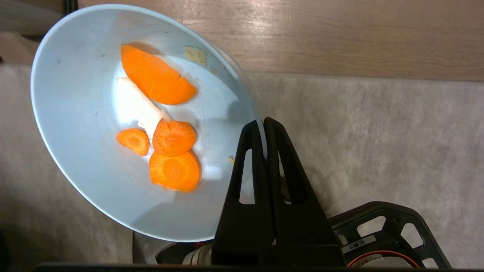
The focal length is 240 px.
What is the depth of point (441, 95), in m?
0.726
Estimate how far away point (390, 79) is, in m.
0.720
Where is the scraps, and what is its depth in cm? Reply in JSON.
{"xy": [166, 147], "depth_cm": 14.3}
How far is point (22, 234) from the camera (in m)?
0.950
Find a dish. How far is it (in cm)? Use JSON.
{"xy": [90, 125], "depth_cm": 14.3}
